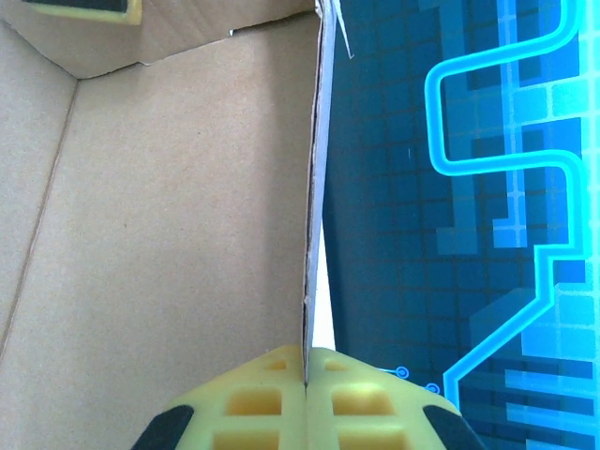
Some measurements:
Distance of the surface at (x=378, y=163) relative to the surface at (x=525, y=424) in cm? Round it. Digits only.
36

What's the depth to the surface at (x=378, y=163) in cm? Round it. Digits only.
47

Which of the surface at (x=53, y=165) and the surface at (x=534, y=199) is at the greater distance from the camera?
surface at (x=534, y=199)

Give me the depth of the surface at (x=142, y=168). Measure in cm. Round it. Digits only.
17

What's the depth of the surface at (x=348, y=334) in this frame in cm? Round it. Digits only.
53

